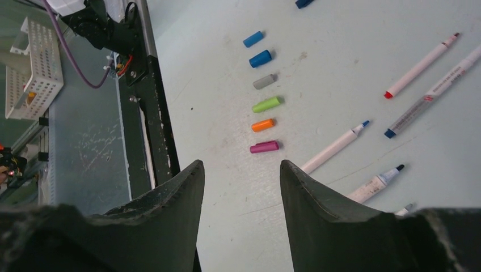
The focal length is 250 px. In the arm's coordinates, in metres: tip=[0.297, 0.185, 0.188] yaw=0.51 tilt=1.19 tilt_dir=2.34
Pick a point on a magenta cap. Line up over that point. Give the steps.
Magenta cap: pixel (269, 145)
Where the gripper would land: (321, 178)
Gap right in the image ~ -0.063 m
Gap up in the image ~ 0.047 m
Image right, in the arm's axes = (cos(yaw), sin(yaw)) = (cos(0.51), sin(0.51)) = (0.873, 0.488)
Image up, in the arm's axes = (-sin(yaw), cos(yaw)) = (-0.488, 0.873)
Move = gap right * image right + gap up * image up = -0.063 * (0.873, 0.488) + 0.047 * (-0.488, 0.873) = (-0.078, 0.010) m
Target = tip + move = (0.297, 0.185) + (-0.078, 0.010) = (0.219, 0.195) m
Length of the move = sqrt((-0.078)**2 + 0.010**2) = 0.079 m
Already lined up (within 0.02 m)? 0.079 >= 0.02, so no
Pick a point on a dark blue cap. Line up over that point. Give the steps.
Dark blue cap: pixel (262, 58)
Where the gripper would land: (321, 178)
Gap right in the image ~ -0.066 m
Gap up in the image ~ 0.177 m
Image right, in the arm's axes = (cos(yaw), sin(yaw)) = (cos(0.51), sin(0.51)) = (0.873, 0.488)
Image up, in the arm's axes = (-sin(yaw), cos(yaw)) = (-0.488, 0.873)
Move = gap right * image right + gap up * image up = -0.066 * (0.873, 0.488) + 0.177 * (-0.488, 0.873) = (-0.144, 0.122) m
Target = tip + move = (0.297, 0.185) + (-0.144, 0.122) = (0.153, 0.307) m
Length of the move = sqrt((-0.144)**2 + 0.122**2) = 0.189 m
Already lined up (within 0.02 m)? 0.189 >= 0.02, so no
